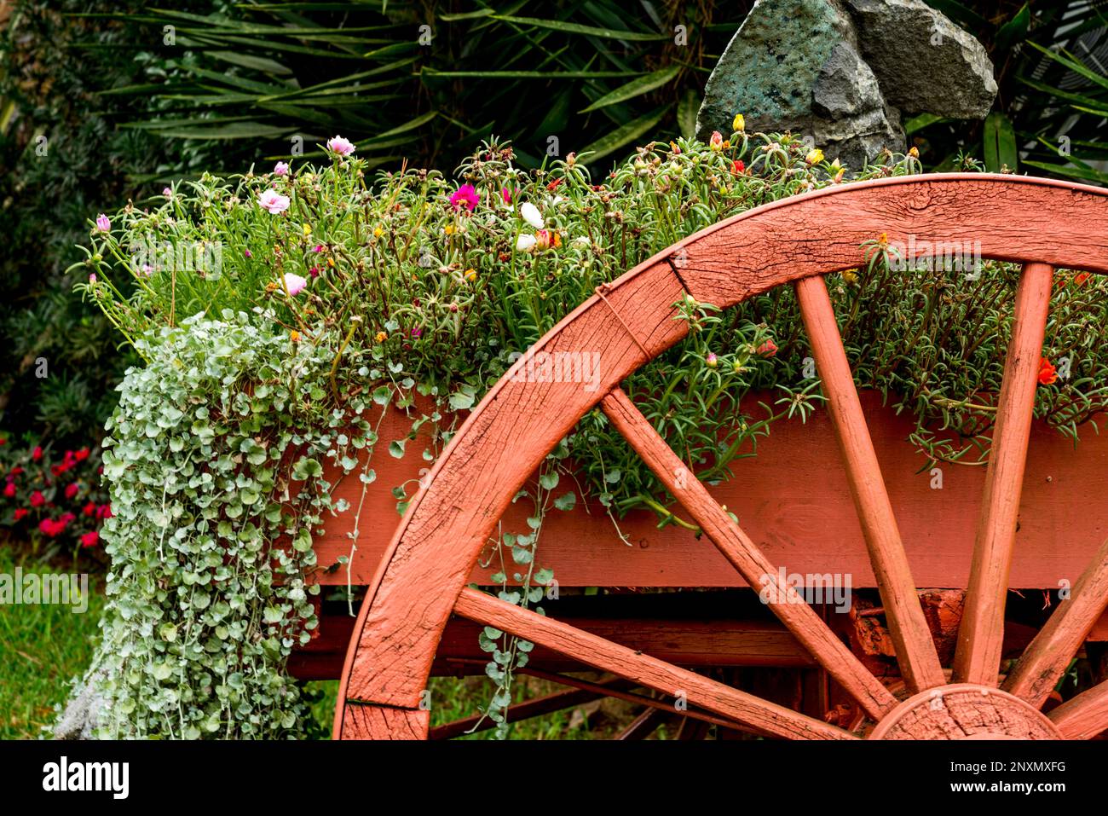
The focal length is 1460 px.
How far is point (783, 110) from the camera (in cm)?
175.0
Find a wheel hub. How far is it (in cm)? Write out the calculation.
Pixel: (965, 716)
Edges: (885, 716), (1056, 727)
Apparent span = sqrt((1056 - 885)^2 + (727 - 716)^2) = 171 px
Physical span ≈ 16.0 cm
Distance from the camera = focal length * physical span / apparent span = 1460 * 16.0 / 171 = 136.6 cm
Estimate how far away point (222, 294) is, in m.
1.685
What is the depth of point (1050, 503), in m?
1.532
